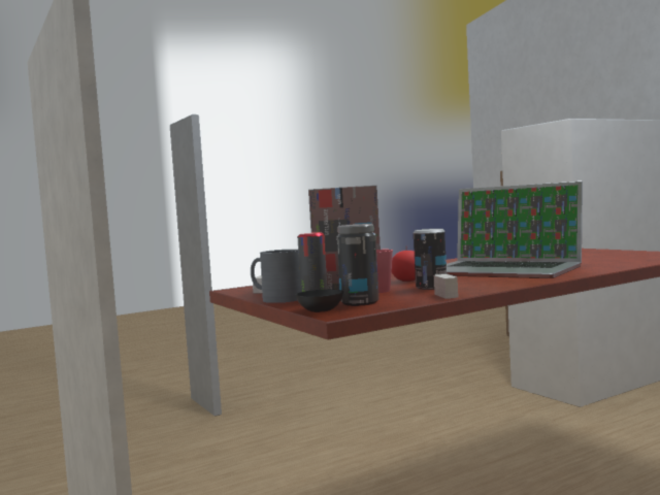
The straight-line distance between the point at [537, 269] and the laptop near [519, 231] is 0.21 m.
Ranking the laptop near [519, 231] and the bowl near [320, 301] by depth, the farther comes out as the laptop.
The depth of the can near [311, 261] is 1.22 m.
